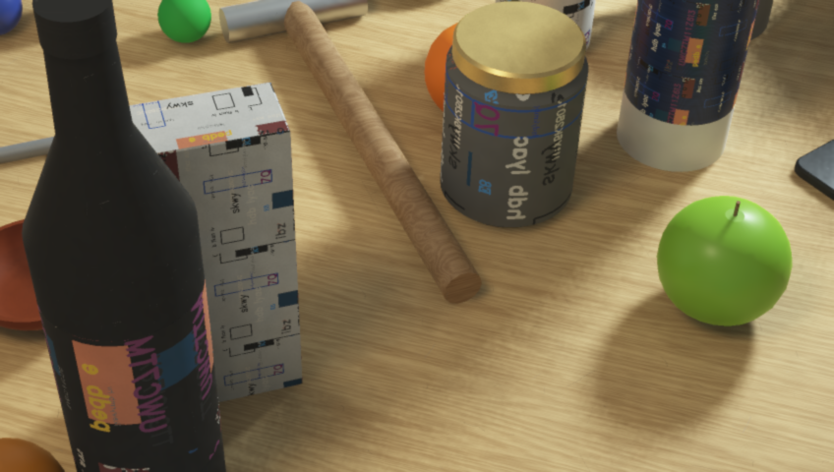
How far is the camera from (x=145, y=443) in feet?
2.11

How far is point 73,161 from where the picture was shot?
553 mm

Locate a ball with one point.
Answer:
(184, 19)

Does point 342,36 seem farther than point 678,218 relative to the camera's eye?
Yes

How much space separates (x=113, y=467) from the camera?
65.6 cm

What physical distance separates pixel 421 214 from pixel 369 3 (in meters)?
0.28

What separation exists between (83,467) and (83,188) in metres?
0.18

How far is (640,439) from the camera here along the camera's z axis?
75.3 centimetres

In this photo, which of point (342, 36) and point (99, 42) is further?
point (342, 36)

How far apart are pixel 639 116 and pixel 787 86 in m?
0.16

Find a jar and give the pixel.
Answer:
[512,113]

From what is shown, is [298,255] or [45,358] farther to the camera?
[298,255]

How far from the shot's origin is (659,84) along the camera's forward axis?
0.88 m

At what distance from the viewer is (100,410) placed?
2.059 feet

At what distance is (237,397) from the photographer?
766 millimetres

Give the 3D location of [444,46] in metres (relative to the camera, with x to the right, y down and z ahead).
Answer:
(0.018, -0.129, 0.922)

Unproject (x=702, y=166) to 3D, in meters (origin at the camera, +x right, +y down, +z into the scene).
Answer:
(0.195, -0.047, 0.927)

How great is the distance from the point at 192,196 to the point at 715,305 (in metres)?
0.31

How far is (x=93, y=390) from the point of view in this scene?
2.030 ft
